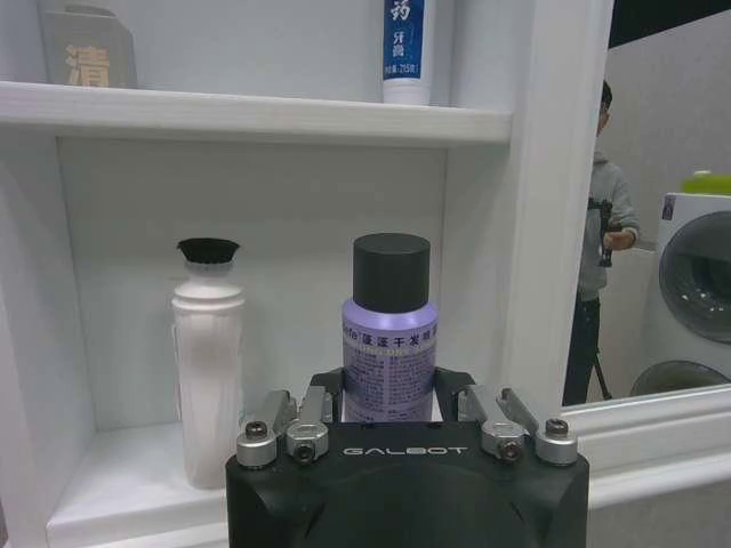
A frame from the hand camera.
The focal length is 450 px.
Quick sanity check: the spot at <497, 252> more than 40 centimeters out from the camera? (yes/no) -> No
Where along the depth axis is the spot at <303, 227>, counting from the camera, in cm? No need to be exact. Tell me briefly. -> From where the picture was taken, the spot at <303, 227> is about 34 centimeters away.
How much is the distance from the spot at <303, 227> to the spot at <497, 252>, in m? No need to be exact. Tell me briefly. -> distance from the spot at <303, 227> to the spot at <497, 252> is roughly 0.14 meters
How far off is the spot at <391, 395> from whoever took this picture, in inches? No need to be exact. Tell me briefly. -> The distance from the camera to the spot at <391, 395> is 7 inches.
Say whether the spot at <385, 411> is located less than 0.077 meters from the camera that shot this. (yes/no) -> No
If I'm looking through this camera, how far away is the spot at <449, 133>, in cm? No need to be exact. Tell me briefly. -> The spot at <449, 133> lies at roughly 25 centimeters from the camera.
